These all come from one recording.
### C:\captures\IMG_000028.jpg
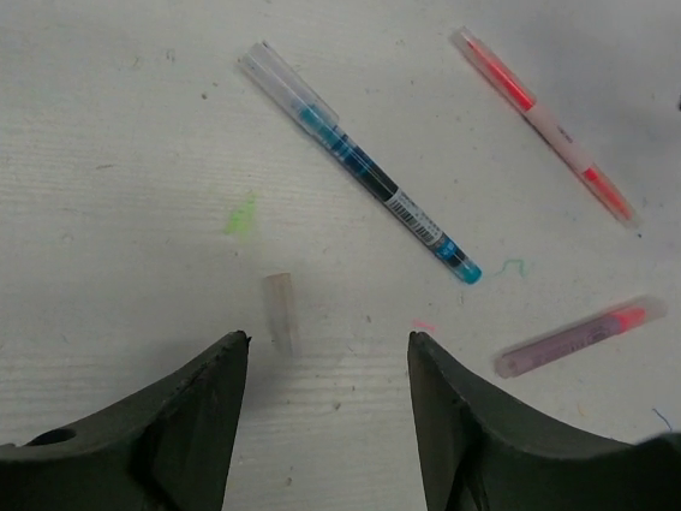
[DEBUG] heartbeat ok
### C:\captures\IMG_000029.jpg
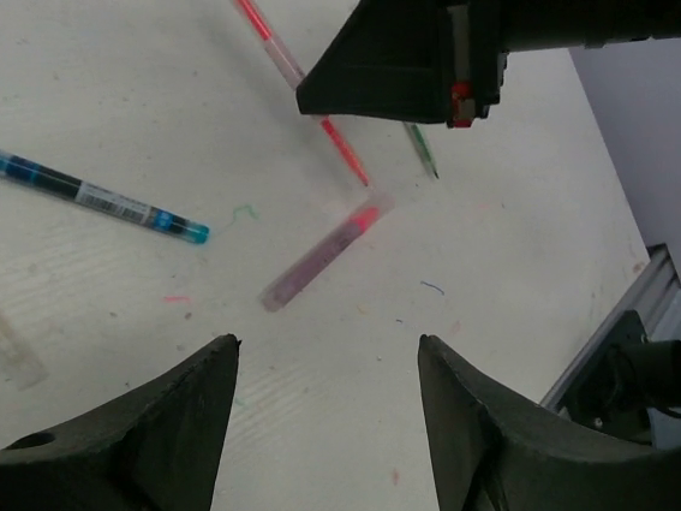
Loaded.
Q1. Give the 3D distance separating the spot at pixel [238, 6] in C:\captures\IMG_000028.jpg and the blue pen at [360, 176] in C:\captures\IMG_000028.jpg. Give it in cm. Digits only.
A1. 8.3

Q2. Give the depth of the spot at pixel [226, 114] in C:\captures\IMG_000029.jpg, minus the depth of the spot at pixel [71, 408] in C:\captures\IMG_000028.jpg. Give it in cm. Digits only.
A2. 10.1

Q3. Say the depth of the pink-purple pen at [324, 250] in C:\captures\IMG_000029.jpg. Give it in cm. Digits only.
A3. 27.6

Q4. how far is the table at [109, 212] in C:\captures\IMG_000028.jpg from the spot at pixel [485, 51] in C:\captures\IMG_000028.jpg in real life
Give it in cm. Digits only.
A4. 18.6

